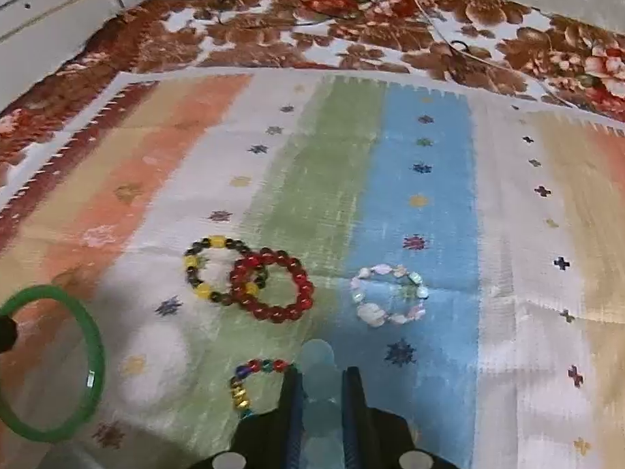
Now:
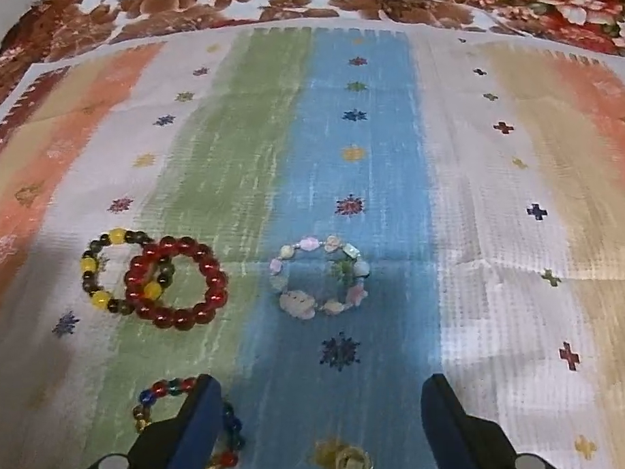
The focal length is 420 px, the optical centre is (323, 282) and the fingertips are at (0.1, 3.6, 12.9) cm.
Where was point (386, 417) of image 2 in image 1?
[431, 407]
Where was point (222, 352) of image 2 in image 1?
[308, 344]
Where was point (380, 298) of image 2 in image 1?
[434, 316]
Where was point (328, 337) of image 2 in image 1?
[393, 341]
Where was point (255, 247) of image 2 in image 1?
[338, 266]
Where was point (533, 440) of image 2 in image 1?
[542, 434]
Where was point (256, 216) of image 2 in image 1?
[339, 242]
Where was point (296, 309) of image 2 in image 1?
[369, 318]
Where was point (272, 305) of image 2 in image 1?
[351, 313]
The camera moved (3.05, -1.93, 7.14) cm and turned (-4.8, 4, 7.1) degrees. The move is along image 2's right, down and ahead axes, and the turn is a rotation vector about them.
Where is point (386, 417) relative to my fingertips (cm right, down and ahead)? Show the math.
Same point in image 1: (431, 407)
Lens distortion: small
Corrected for the turn = (431, 407) rotated by (4.8, -4, -7.1) degrees = (410, 356)
Parallax in y = 356 - 417 = -61 px
Pixels from centre = 356 - 282 = 74 px
Depth = (focal length * move down - pixels from centre * move ahead) / parallax = (420 * (-1.93) - 74 * 7.14) / (-61) = (-810.6 - 528.36) / (-61) = -1338.96 / (-61) = 22.0 cm
Right of the camera ≈ 3.4 cm
Down from the camera ≈ 7.4 cm
From the fingertips = (right, down, depth) - fingertips = (3.4, 7.4, 22.0) - (0.1, 3.6, 12.9) = (3.3, 3.8, 9.1) cm
Would closing now pinch that exact spot? no
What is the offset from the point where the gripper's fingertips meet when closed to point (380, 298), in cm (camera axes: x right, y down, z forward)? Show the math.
Same point in image 1: (434, 316)
Lens distortion: small
Corrected for the turn = (434, 316) rotated by (4.8, -4, -7.1) degrees = (404, 269)
Parallax in y = 269 - 298 = -29 px
Pixels from centre = 269 - 282 = -13 px
Depth = (focal length * move down - pixels from centre * move ahead) / parallax = (420 * (-1.93) - (-13) * 7.14) / (-29) = (-810.6 - (-92.82)) / (-29) = -717.78 / (-29) = 24.8 cm
Right of the camera = (x - centre x) * depth / focal length = (380 - 323) * 24.8 / 420 = 3.4 cm
Down from the camera = (y - centre y) * depth / focal length = (298 - 282) * 24.8 / 420 = 0.9 cm
From the fingertips = (right, down, depth) - fingertips = (3.4, 0.9, 24.8) - (0.1, 3.6, 12.9) = (3.3, -2.7, 11.9) cm
Would closing now pinch that exact spot? no
